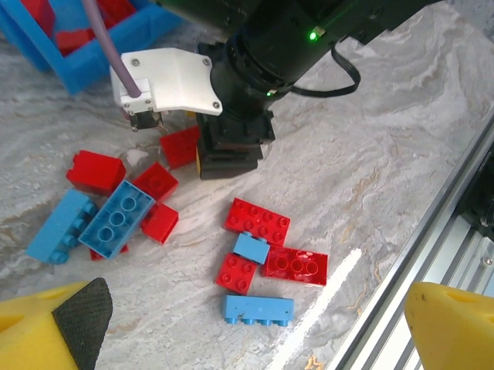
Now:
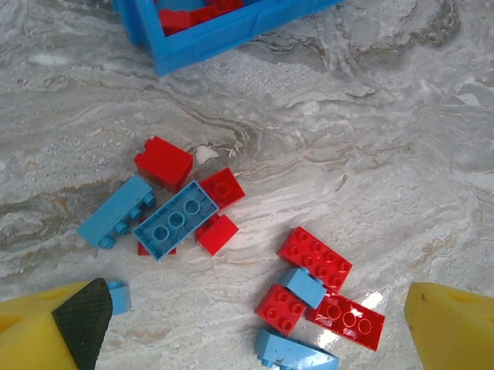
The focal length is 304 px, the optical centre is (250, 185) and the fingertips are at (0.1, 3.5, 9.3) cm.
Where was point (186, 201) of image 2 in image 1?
[122, 199]
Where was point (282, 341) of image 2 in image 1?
[240, 298]
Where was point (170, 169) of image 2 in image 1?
[102, 176]
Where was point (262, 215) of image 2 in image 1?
[201, 197]
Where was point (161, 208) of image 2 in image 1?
[101, 212]
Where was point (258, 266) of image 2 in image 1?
[208, 242]
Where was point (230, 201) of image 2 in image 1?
[166, 191]
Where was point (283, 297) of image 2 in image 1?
[234, 262]
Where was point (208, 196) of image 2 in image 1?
[141, 190]
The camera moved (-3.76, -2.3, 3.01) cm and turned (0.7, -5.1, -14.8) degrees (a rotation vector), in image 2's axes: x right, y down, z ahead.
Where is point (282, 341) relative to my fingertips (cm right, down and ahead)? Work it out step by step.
Same point in image 1: (240, 298)
Lens distortion: small
Corrected for the turn = (240, 298) rotated by (-0.7, 5.1, 14.8) degrees = (238, 299)
Parallax in x = 238 - 282 = -44 px
Pixels from centre = 238 - 250 = -12 px
Depth = (focal length * move right - pixels from centre * move ahead) / parallax = (304 * (-3.76) - (-12) * 3.01) / (-44) = (-1143.04 - (-36.12)) / (-44) = -1106.92 / (-44) = 25.2 cm
Right of the camera = (x - centre x) * depth / focal length = (282 - 250) * 25.2 / 304 = 2.7 cm
Down from the camera = (y - centre y) * depth / focal length = (341 - 185) * 25.2 / 304 = 12.9 cm
Offset = (right, down, depth) - fingertips = (2.7, 12.9, 25.2) - (0.1, 3.5, 9.3) = (2.6, 9.4, 15.9) cm
Is that point where the fingertips would close? no
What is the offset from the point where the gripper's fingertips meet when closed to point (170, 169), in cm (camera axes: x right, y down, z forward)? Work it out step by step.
Same point in image 1: (102, 176)
Lens distortion: small
Corrected for the turn = (102, 176) rotated by (-0.7, 5.1, 14.8) degrees = (140, 147)
Parallax in x = 140 - 170 = -30 px
Pixels from centre = 140 - 250 = -110 px
Depth = (focal length * move right - pixels from centre * move ahead) / parallax = (304 * (-3.76) - (-110) * 3.01) / (-30) = (-1143.04 - (-331.1)) / (-30) = -811.94 / (-30) = 27.1 cm
Right of the camera = (x - centre x) * depth / focal length = (170 - 250) * 27.1 / 304 = -7.1 cm
Down from the camera = (y - centre y) * depth / focal length = (169 - 185) * 27.1 / 304 = -1.4 cm
Offset = (right, down, depth) - fingertips = (-7.1, -1.4, 27.1) - (0.1, 3.5, 9.3) = (-7.2, -4.9, 17.8) cm
Is that point where the fingertips would close? no
